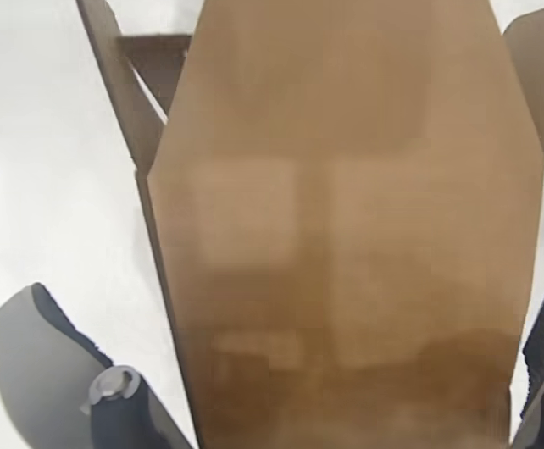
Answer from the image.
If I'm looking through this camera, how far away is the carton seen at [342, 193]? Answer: Approximately 80 mm.
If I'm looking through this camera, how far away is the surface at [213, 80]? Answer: Approximately 78 mm.
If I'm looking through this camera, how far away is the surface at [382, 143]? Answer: Approximately 77 mm.
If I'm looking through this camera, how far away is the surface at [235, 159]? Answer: Approximately 80 mm.
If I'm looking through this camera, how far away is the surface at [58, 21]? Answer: Approximately 152 mm.
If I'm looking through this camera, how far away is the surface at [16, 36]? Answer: Approximately 154 mm.
